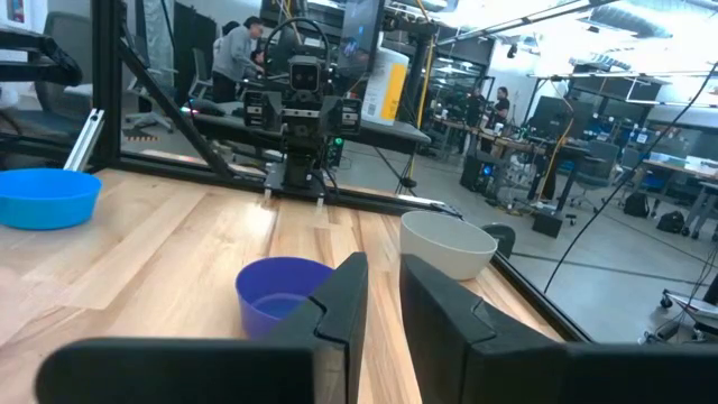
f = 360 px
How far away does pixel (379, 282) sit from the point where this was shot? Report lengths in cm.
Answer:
50.9cm
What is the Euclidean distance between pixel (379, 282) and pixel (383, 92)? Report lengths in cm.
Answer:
73.3cm
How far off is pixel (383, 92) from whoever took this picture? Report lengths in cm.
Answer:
109.2cm
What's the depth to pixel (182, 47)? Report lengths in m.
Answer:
4.543m
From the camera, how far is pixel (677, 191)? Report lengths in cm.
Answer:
505.6cm
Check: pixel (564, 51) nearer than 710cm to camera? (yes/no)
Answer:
Yes
